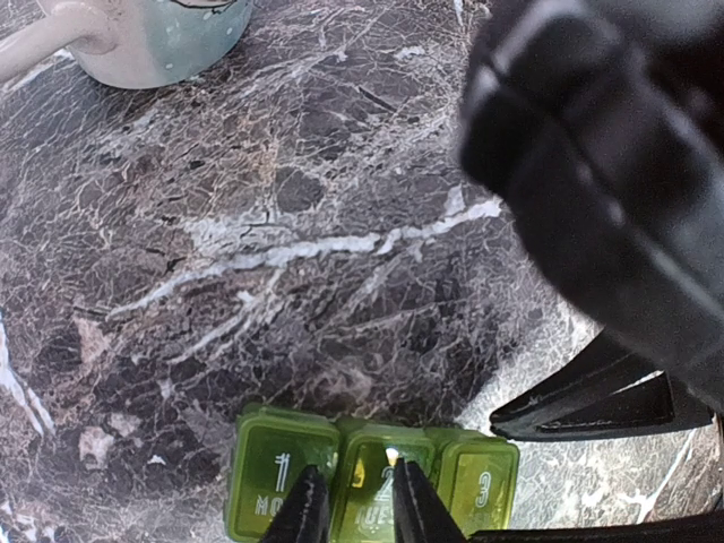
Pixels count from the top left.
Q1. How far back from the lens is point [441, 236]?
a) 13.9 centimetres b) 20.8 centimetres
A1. a) 13.9 centimetres

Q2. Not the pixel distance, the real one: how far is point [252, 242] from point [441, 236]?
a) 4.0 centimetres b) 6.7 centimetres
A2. b) 6.7 centimetres

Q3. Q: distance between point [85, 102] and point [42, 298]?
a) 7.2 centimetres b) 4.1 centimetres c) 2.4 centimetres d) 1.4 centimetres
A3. a) 7.2 centimetres

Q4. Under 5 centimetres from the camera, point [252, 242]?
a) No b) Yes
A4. a) No

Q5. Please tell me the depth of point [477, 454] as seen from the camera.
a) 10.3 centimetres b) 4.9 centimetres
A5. a) 10.3 centimetres

